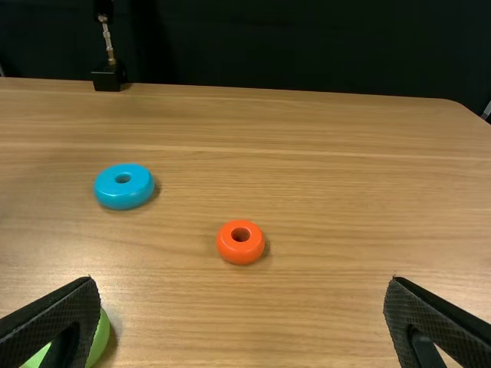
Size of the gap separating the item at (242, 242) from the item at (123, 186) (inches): 4
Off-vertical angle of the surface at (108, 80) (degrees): 11
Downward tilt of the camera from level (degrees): 39
